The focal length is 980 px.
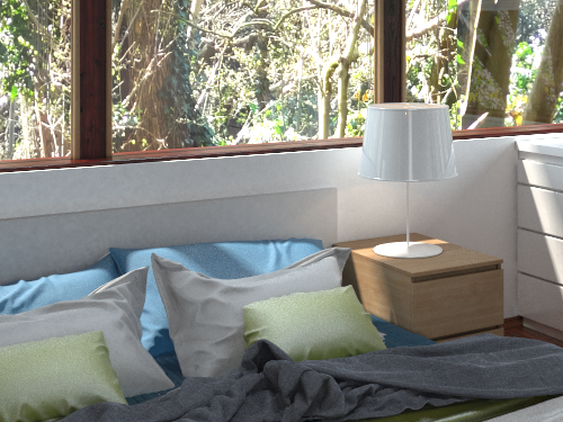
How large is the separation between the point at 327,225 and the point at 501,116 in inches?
45.9

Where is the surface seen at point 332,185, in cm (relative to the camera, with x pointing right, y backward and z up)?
(22, -420, 11)

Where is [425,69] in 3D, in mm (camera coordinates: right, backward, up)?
(663, -4487, 649)

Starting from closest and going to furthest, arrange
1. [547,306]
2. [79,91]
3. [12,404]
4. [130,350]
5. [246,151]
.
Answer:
[12,404]
[130,350]
[79,91]
[246,151]
[547,306]

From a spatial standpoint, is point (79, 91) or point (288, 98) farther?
point (288, 98)

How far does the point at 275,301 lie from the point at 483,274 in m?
0.92

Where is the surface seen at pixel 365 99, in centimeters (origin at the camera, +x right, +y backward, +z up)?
(37, -437, 49)

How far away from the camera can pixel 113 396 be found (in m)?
2.96

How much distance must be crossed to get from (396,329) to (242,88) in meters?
1.16

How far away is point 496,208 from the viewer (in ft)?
15.2

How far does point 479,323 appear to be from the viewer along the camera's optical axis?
3846mm

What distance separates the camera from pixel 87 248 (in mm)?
3724

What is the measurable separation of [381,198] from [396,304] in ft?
2.17

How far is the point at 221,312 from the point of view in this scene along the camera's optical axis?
11.0 feet

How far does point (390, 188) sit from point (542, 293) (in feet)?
2.95

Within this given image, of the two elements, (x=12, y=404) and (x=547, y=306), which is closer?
(x=12, y=404)

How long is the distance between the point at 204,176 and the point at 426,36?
4.22ft

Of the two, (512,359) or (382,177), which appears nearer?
(512,359)

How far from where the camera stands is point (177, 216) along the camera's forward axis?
386cm

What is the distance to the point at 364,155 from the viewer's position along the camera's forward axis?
12.9ft

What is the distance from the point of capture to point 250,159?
400 cm

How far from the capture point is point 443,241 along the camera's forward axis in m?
4.20

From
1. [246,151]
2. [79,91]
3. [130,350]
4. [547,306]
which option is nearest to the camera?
[130,350]
